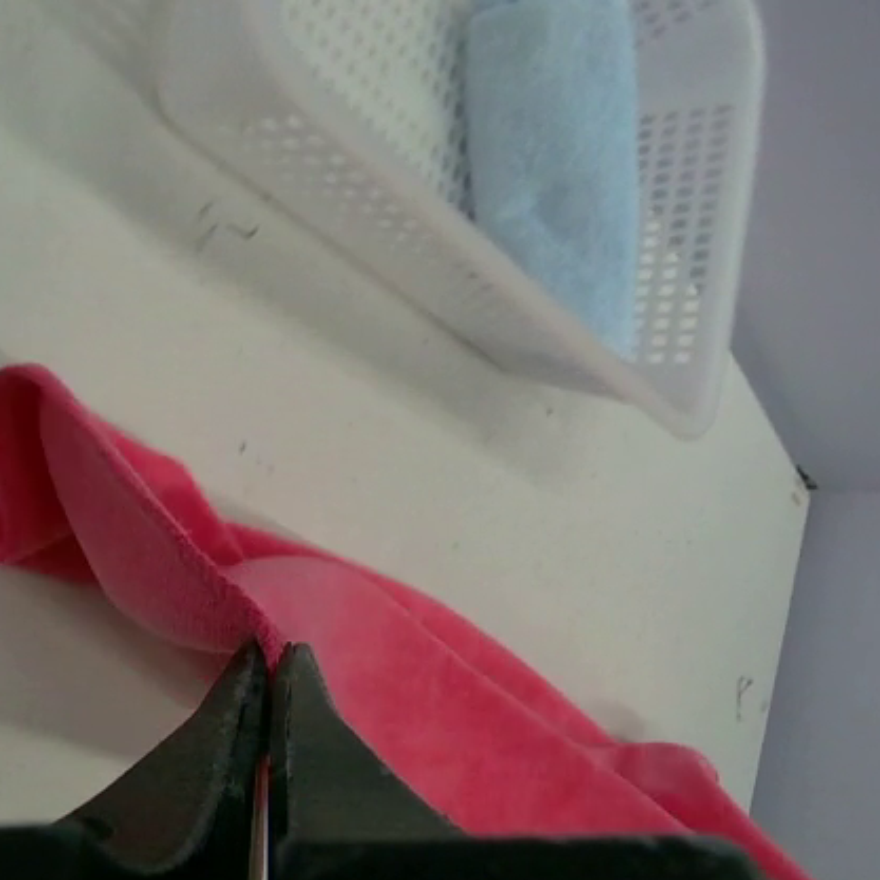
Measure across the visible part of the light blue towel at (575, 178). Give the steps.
True span ≈ 8.0 cm
Opposite edges: (473, 178), (636, 178)
Apparent span = 636 - 473 = 163 px
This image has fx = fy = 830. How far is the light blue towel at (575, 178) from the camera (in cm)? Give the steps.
Depth = focal length · true span / apparent span = 830 · 8.0 / 163 = 40.7 cm
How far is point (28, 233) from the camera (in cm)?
28.0
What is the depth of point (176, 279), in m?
0.323
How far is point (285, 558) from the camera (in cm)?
34.5
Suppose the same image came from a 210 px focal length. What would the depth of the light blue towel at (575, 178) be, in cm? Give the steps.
Depth = focal length · true span / apparent span = 210 · 8.0 / 163 = 10.3 cm
